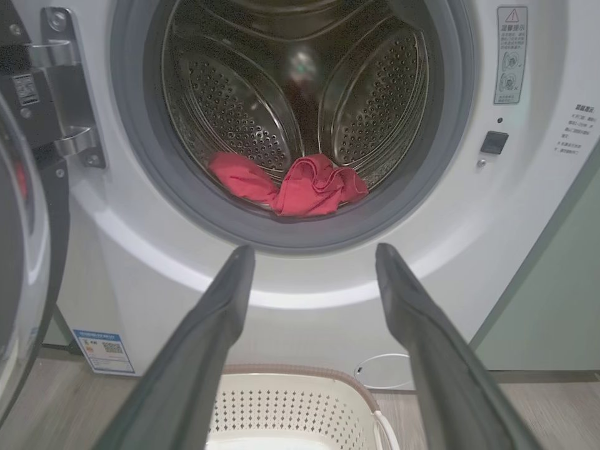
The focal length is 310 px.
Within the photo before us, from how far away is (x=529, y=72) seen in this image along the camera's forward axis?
0.272m

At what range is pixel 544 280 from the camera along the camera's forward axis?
0.411 meters

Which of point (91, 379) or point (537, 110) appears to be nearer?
point (537, 110)

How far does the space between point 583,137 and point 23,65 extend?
50.6 cm

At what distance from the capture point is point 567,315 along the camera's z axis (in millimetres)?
452

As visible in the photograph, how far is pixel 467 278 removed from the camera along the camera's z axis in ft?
1.277

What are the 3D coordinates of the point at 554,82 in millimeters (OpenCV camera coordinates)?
(236, -134, 263)

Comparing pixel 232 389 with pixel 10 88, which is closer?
pixel 10 88

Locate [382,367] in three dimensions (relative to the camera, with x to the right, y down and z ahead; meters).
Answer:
(0.143, 0.248, 0.510)

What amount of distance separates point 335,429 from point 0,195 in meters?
0.509

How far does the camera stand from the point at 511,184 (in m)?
0.320

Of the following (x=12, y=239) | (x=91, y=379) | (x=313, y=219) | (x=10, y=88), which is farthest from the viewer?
(x=91, y=379)

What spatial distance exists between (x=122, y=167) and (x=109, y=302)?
20.9cm

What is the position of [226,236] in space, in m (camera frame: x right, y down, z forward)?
(-0.091, 0.015, 0.391)

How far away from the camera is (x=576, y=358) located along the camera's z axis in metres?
0.523

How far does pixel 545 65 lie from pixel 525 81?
2.0 centimetres

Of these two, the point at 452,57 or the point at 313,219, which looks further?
the point at 313,219

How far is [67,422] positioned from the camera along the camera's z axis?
506 millimetres

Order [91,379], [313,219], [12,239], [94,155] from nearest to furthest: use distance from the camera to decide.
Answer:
[12,239] < [94,155] < [313,219] < [91,379]

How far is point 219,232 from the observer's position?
38.8cm

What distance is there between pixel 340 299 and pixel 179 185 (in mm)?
255

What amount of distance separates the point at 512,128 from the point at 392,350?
1.195ft

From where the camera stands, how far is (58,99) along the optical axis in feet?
0.983
